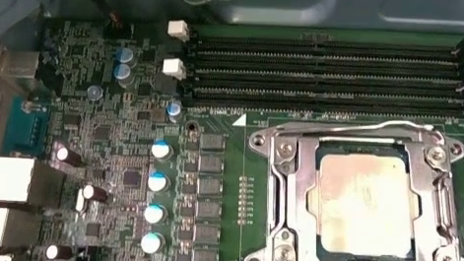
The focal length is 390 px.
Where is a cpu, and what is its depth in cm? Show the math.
Location: (362, 200)
Endpoints: (306, 203), (411, 206)
Size in the image = √((411 − 306)² + (206 − 203)²) = 105 px
Physical size ≈ 4.6 cm
Depth = focal length × physical size ÷ size in the image = 390 × 4.6 ÷ 105 = 17.1 cm
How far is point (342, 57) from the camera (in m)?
0.20
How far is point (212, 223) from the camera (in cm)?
17.4
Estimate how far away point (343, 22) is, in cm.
20.0
